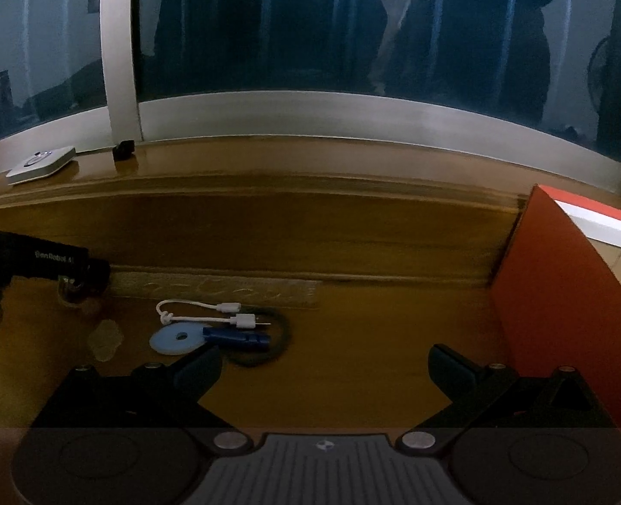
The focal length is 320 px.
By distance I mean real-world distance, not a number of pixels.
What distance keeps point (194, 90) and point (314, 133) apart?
0.446 ft

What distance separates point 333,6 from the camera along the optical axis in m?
0.238

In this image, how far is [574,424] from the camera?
0.148ft

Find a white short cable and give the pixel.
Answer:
(210, 311)

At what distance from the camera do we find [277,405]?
0.618ft

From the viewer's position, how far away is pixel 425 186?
0.236 meters

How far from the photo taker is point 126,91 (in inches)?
10.77

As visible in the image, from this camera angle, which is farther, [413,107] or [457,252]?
[413,107]

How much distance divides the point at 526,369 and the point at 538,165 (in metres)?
0.251

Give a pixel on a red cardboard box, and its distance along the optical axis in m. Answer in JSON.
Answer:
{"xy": [559, 314], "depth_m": 0.164}

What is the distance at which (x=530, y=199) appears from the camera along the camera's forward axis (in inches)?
8.42

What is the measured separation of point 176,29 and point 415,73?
24.7cm

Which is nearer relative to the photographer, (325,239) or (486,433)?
(486,433)

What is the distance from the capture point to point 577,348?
13.8 centimetres

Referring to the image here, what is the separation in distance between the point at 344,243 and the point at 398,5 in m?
0.239

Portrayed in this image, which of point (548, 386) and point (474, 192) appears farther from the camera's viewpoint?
point (474, 192)

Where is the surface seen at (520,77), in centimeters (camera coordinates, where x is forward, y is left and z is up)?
(25.7, -22.4, 19.6)

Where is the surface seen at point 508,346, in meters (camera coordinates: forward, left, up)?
(0.222, -0.165, -0.076)

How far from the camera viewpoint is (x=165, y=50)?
261 millimetres
